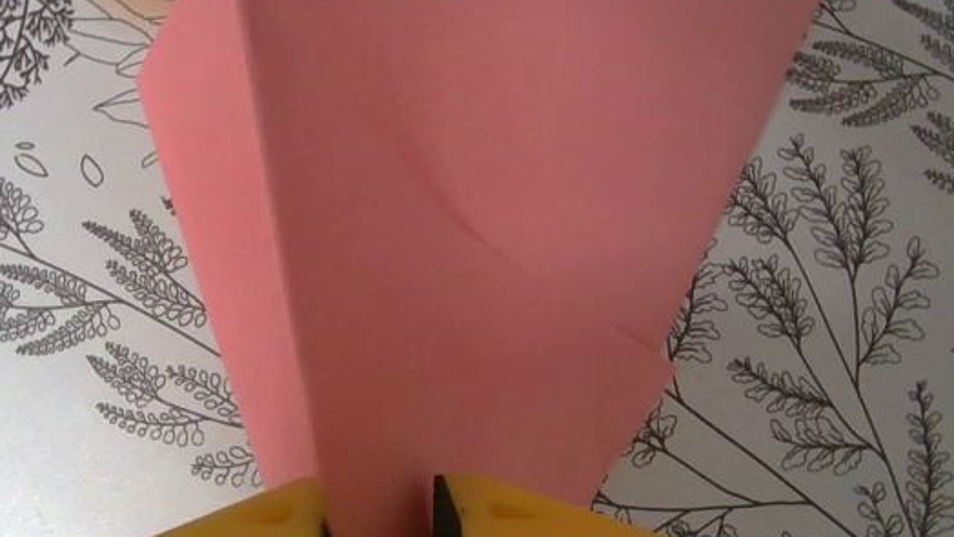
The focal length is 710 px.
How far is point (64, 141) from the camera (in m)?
0.119
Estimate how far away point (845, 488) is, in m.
0.116
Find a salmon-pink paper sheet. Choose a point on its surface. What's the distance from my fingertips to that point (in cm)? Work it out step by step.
Where the fingertips would meet: at (391, 508), depth ≈ 9.3 cm
Salmon-pink paper sheet: at (468, 64), depth ≈ 11.7 cm
Forward = object depth - fingertip depth = 11.7 - 9.3 = 2.4 cm
Right of the fingertips ≈ 1.3 cm
Down from the fingertips ≈ -6.4 cm
Straight-line distance = sqrt(forward^2 + right^2 + down^2) = sqrt(2.4^2 + 1.3^2 + (-6.4)^2) = 7.0 cm
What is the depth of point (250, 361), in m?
0.115
